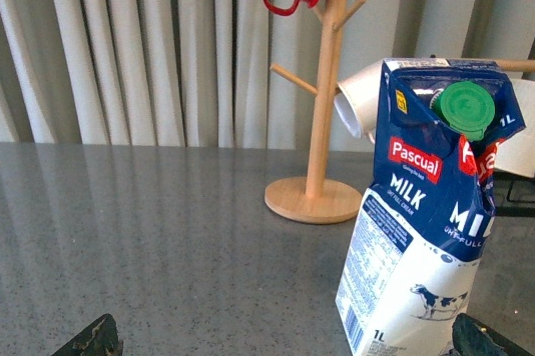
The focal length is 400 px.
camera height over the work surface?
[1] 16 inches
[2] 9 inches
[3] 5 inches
2
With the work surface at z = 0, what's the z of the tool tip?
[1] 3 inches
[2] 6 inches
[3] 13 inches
2
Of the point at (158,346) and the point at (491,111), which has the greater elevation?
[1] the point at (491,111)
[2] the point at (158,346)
1
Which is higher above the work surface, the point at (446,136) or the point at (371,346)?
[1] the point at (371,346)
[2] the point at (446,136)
2
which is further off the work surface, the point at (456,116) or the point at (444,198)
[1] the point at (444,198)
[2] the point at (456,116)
2
